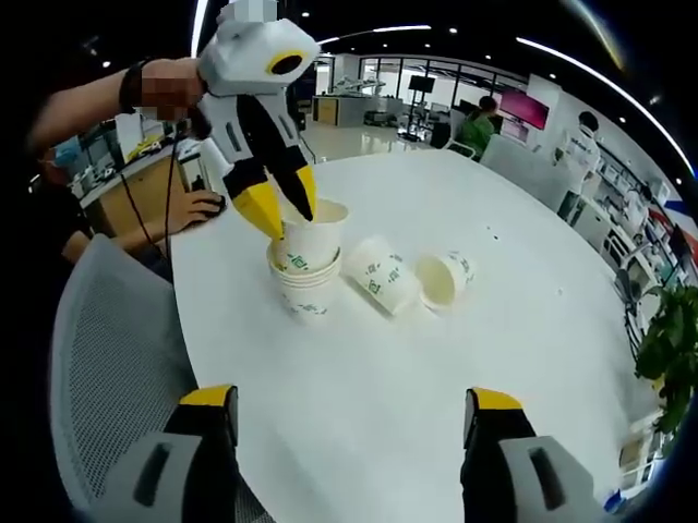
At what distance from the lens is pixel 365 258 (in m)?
0.274

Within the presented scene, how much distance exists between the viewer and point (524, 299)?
12.59 inches

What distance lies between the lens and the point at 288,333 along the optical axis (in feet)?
0.851

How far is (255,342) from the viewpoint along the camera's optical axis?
9.74 inches

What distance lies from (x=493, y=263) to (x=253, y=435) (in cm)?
46.3

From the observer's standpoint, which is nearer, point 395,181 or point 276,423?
point 276,423

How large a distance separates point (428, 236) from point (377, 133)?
14.439 ft

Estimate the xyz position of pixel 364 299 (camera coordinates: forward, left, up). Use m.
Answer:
(0.302, -0.019, -0.030)

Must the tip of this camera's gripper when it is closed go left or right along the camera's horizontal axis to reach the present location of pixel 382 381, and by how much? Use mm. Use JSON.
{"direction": "right", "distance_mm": 23}

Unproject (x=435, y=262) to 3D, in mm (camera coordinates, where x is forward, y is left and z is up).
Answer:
(269, -106, 18)

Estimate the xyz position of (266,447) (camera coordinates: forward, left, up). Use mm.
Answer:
(168, 83, -169)

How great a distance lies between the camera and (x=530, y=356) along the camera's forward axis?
0.804 feet

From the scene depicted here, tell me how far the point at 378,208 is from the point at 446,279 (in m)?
0.253

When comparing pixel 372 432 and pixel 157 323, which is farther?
pixel 157 323

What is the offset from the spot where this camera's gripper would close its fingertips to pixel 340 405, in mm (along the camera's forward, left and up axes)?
(80, 21, -78)

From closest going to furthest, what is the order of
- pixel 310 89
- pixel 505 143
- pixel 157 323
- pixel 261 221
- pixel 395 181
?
pixel 261 221 → pixel 157 323 → pixel 395 181 → pixel 505 143 → pixel 310 89

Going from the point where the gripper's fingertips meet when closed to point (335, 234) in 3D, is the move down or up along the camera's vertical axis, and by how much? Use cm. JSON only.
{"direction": "up", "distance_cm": 9.1}

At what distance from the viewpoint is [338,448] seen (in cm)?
17.6

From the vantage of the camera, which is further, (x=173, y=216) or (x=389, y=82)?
(x=389, y=82)

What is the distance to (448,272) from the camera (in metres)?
0.257

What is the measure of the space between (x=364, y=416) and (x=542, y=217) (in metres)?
0.849

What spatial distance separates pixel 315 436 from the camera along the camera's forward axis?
0.600 ft

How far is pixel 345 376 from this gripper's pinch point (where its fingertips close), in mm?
116

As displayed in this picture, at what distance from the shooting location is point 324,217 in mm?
215

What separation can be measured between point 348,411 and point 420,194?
0.505m

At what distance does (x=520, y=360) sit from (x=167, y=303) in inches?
20.96

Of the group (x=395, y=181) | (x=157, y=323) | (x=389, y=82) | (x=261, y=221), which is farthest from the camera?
(x=389, y=82)
